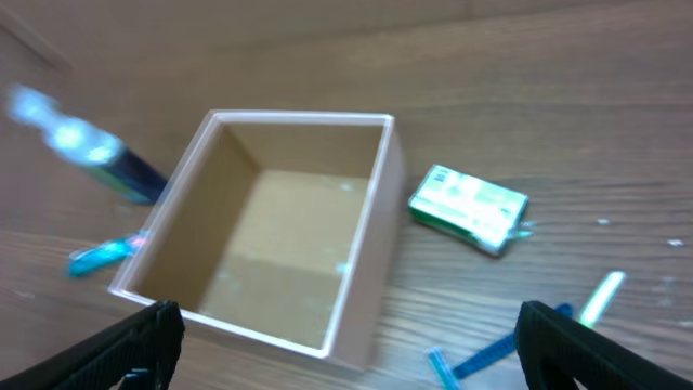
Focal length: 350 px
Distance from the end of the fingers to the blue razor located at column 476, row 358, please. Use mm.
Around 224mm to the blue razor located at column 476, row 358.
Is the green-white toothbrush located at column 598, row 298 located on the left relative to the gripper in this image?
no
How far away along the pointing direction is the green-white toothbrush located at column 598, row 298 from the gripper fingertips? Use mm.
That'd be 141mm.
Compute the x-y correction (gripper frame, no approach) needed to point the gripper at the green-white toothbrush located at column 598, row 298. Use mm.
The gripper should go 197mm to the right and 115mm down.
